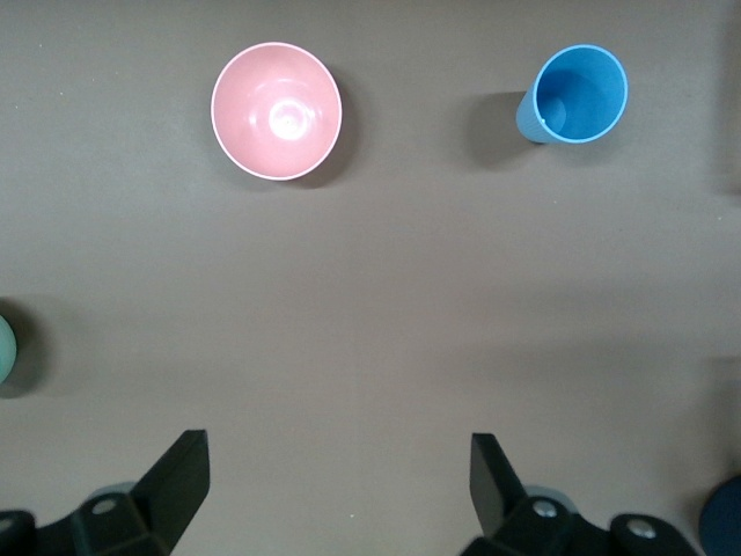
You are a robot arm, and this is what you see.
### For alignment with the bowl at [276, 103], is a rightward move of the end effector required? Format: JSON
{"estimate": false}

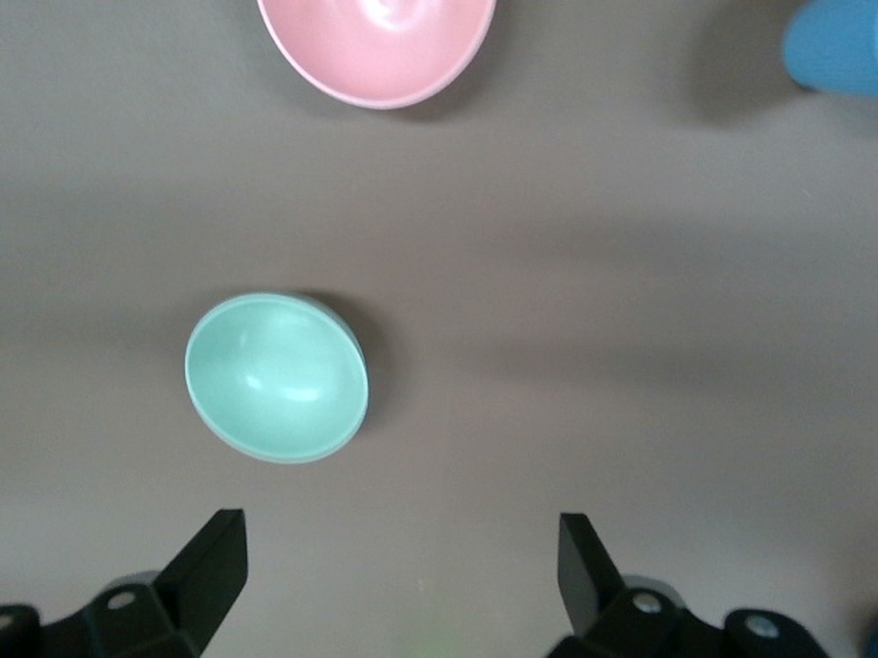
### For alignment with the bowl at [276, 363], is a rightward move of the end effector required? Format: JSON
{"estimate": false}

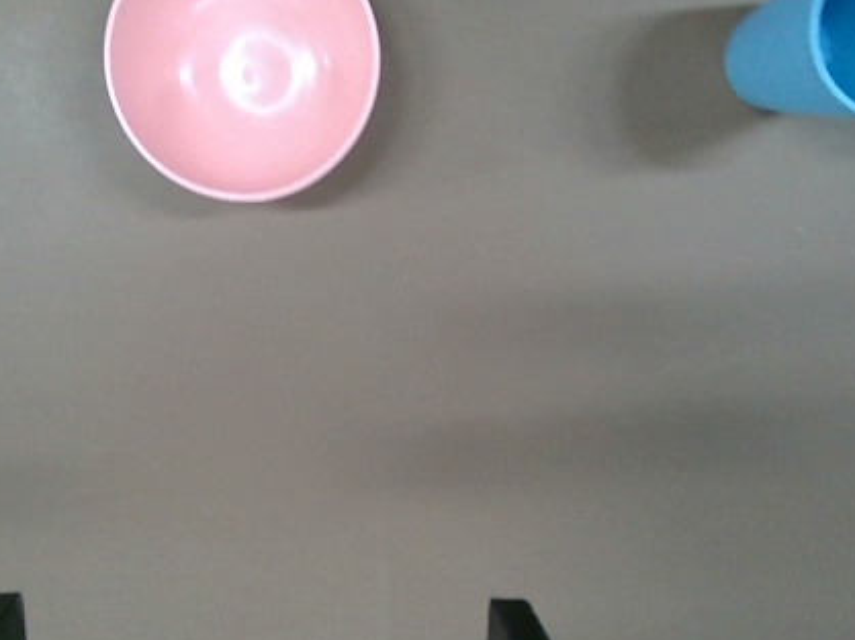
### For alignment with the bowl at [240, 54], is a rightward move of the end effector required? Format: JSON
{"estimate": false}

